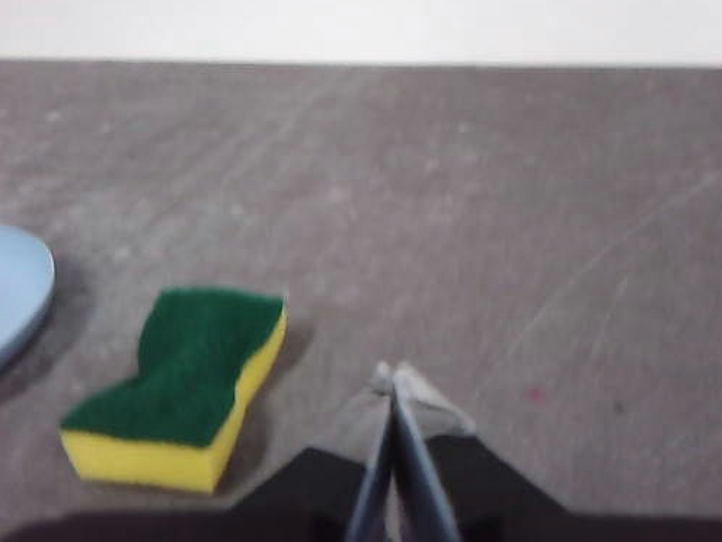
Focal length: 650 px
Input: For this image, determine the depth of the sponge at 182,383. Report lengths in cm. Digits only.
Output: 29
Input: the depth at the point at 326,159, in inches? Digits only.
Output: 22
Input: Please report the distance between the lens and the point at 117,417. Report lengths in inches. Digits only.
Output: 11
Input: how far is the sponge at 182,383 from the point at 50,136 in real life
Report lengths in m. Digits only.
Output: 0.45
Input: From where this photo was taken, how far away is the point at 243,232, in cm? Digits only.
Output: 46
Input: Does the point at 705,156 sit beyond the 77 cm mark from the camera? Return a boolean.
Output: false
